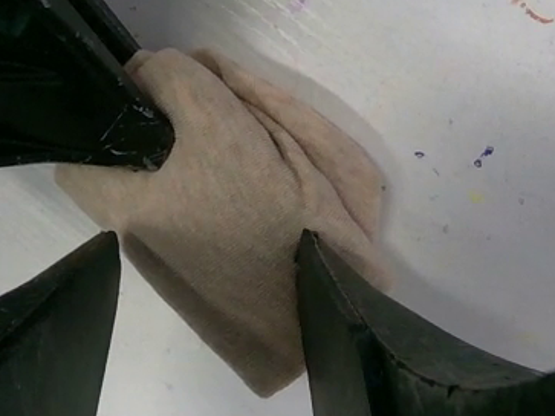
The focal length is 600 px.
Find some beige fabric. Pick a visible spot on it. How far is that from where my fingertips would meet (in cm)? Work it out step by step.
Where the fingertips would meet: pixel (206, 250), depth ≈ 14.9 cm
Beige fabric: pixel (262, 170), depth ≈ 14.3 cm
Ahead = object depth - fingertip depth = 14.3 - 14.9 = -0.6 cm
Right of the fingertips ≈ 1.3 cm
Down from the fingertips ≈ -2.0 cm
Total distance = √(ahead² + right² + down²) = √((-0.6)² + 1.3² + (-2.0)²) = 2.5 cm
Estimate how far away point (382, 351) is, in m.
0.078
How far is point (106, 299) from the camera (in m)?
0.135
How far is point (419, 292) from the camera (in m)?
0.169
